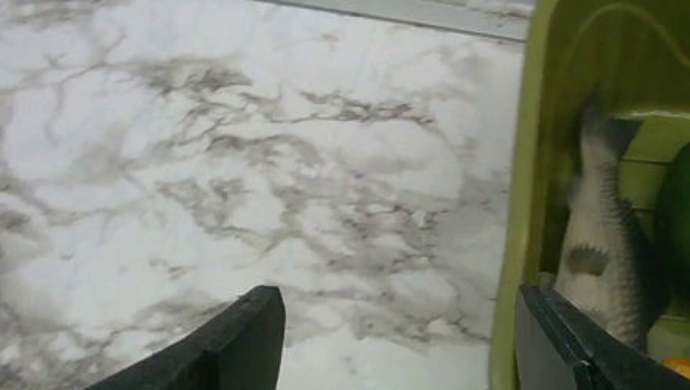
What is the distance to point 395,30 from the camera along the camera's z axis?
0.506 meters

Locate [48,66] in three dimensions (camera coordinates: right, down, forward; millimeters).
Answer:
(-233, -102, 572)

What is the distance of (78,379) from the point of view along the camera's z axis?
457 millimetres

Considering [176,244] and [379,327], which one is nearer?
[379,327]

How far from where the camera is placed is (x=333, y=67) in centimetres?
50.5

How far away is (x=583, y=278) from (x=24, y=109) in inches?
17.64

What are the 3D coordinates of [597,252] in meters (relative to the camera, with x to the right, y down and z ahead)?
(0.126, 0.029, 0.323)

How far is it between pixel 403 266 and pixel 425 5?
20.5 centimetres

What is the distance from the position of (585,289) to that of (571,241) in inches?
1.14

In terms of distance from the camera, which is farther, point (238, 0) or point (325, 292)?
point (238, 0)

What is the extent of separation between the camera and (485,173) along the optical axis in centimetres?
44.2

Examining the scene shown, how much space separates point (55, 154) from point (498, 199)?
332mm

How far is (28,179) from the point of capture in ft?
1.742

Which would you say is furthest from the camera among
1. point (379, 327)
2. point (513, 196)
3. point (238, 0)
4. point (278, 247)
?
point (238, 0)

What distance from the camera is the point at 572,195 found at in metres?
0.362

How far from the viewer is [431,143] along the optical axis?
0.461 m

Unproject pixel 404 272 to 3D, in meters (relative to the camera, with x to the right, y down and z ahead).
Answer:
(0.039, 0.050, 0.429)

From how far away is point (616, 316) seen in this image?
0.317m

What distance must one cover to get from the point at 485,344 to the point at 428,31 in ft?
0.769

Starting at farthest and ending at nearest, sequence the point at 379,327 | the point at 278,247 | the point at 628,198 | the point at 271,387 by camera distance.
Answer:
the point at 278,247
the point at 379,327
the point at 628,198
the point at 271,387

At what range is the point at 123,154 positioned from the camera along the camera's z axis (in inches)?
20.42

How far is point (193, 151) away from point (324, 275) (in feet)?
0.463

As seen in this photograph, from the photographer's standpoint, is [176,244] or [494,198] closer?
[494,198]
